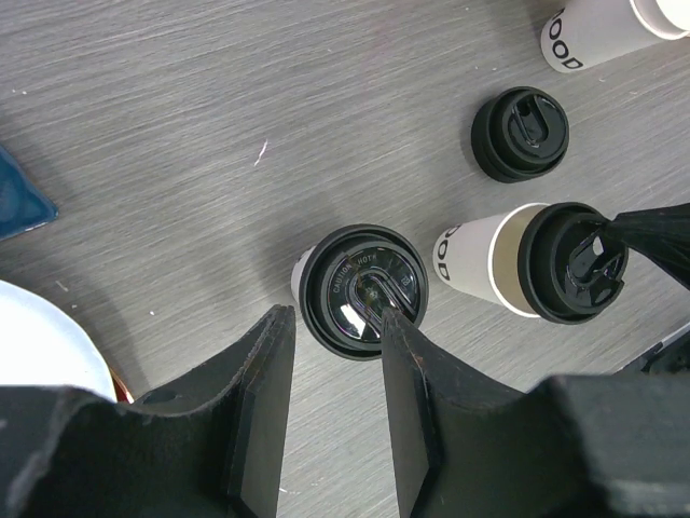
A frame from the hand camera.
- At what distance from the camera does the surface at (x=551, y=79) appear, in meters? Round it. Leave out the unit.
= 0.45
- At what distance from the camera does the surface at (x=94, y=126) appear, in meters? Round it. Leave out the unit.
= 0.32
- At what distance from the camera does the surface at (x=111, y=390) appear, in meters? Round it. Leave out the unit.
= 0.29
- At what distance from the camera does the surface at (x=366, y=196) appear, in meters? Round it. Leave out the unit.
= 0.39
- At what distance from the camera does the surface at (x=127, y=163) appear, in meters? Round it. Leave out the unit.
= 0.33
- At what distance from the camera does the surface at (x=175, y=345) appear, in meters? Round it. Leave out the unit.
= 0.34
